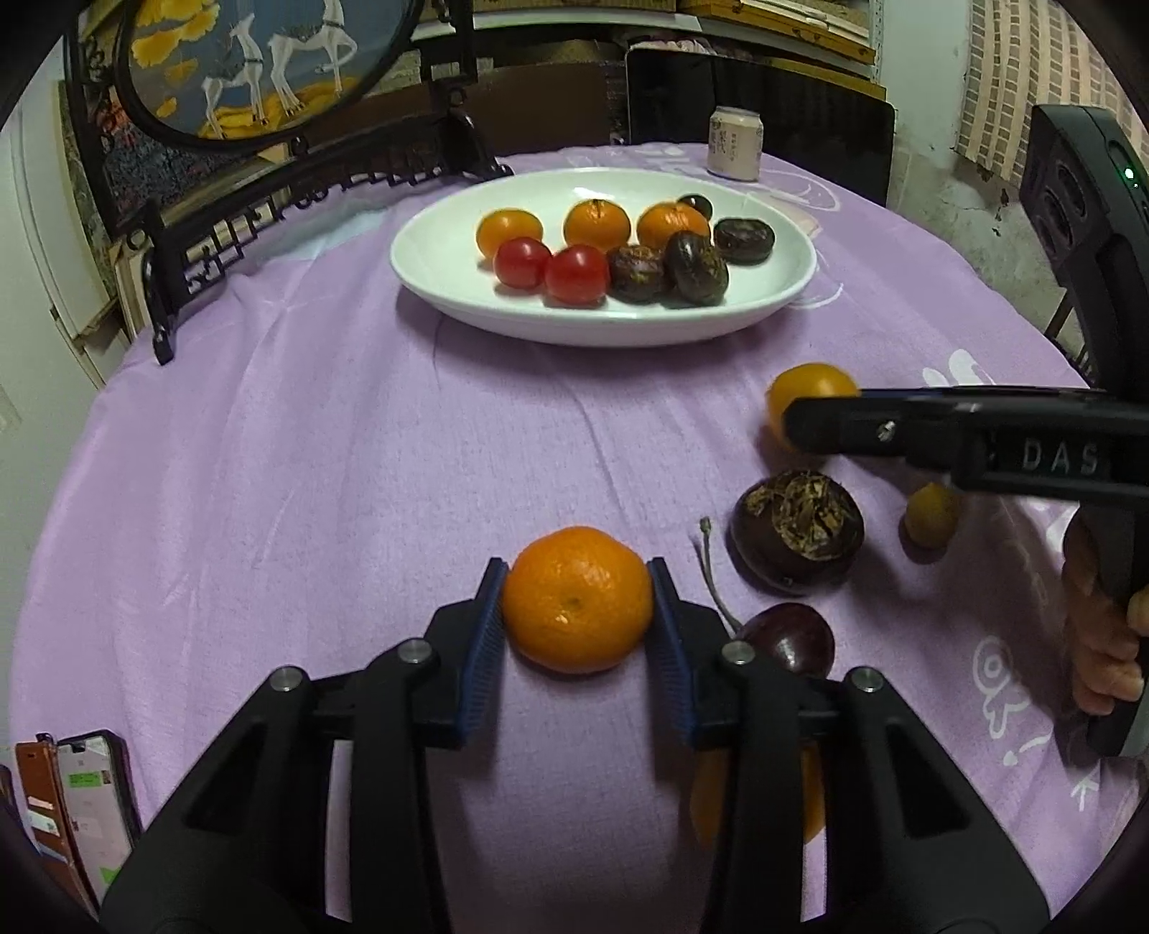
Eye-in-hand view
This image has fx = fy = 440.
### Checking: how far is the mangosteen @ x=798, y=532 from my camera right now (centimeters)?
About 11.3 cm.

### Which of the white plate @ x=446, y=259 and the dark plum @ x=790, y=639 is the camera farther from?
The white plate is the farther one.

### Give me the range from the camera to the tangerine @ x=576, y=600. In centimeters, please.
Around 9.9 cm.

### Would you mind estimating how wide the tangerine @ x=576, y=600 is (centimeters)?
3.7 cm, roughly.

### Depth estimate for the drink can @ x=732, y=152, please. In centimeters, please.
Close to 39.5 cm.

